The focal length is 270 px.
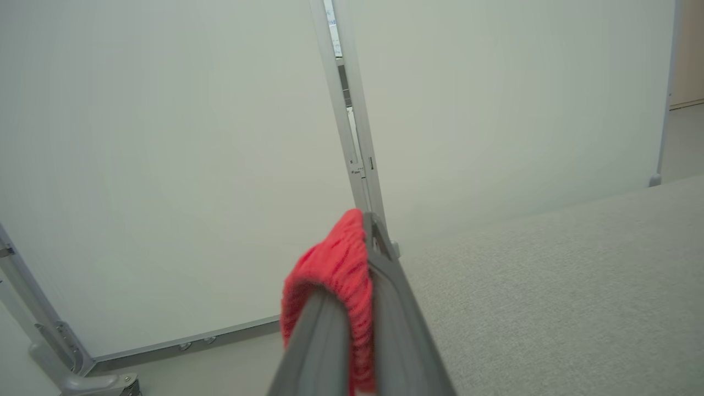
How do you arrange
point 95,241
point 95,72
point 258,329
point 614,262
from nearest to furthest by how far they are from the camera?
1. point 614,262
2. point 95,72
3. point 95,241
4. point 258,329

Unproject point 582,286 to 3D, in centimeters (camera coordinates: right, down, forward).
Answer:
(28.3, 11.0, 31.9)

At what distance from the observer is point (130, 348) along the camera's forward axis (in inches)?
32.30

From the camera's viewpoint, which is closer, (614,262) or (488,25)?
(614,262)

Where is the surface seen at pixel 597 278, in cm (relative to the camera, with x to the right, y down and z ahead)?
(30.7, 10.1, 32.4)

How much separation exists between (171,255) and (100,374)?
1.689 ft

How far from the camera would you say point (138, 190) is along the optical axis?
27.17 inches

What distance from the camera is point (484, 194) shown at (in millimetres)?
795

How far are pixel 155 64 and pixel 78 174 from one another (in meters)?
0.350

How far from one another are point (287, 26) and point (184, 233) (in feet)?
1.972

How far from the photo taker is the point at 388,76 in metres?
0.679

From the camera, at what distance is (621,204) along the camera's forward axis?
47.2 centimetres

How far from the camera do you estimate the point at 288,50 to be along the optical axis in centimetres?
64.0

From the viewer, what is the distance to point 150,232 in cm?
72.5

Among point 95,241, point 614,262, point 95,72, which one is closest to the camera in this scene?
point 614,262

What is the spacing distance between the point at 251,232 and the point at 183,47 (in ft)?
1.586

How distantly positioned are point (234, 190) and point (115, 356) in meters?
0.694

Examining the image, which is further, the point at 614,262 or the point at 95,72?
the point at 95,72

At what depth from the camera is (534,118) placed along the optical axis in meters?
0.743

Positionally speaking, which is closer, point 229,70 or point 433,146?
point 229,70

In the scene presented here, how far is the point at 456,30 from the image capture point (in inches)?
26.00

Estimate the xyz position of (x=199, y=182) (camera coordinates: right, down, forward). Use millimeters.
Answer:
(-397, -36, 703)

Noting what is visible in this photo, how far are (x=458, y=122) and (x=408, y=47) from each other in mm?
235
